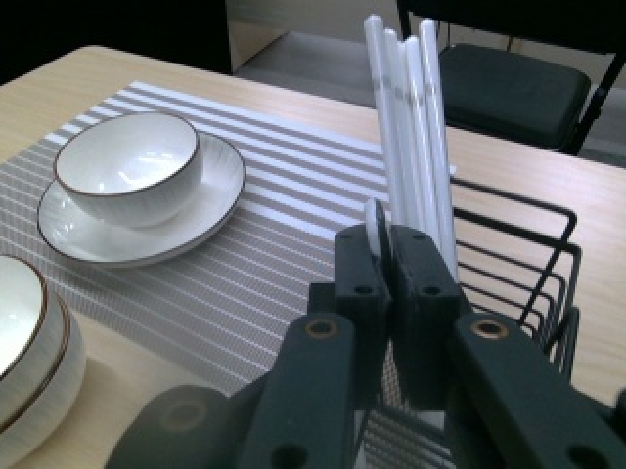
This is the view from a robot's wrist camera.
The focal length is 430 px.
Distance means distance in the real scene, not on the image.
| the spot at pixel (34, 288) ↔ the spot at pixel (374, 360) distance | 9.9 inches. |
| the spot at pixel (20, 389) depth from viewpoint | 8.7 inches. |
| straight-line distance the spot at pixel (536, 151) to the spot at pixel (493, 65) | 28.5 inches. |
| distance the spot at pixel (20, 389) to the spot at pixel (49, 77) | 21.7 inches. |
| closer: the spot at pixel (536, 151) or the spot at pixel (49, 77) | The spot at pixel (536, 151). |
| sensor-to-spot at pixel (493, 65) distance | 41.3 inches. |
